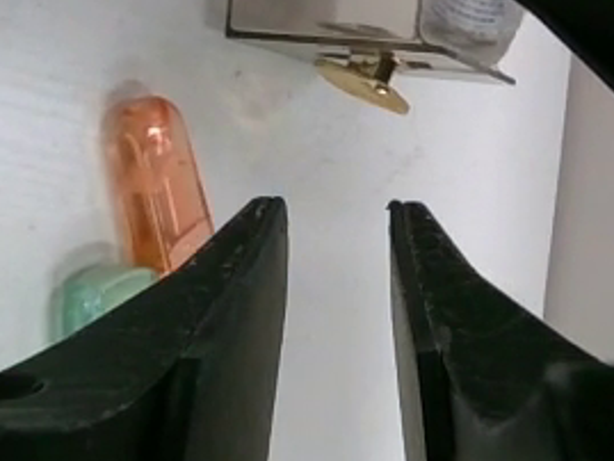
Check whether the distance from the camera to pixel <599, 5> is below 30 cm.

yes

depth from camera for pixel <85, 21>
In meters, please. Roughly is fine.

Looks like 0.21 m.

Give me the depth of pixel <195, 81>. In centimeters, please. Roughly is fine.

About 25 cm.

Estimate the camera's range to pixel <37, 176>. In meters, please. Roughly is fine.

Its depth is about 0.21 m.

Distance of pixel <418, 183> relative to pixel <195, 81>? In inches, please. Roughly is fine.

About 7 in apart.

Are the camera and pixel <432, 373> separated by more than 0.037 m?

yes

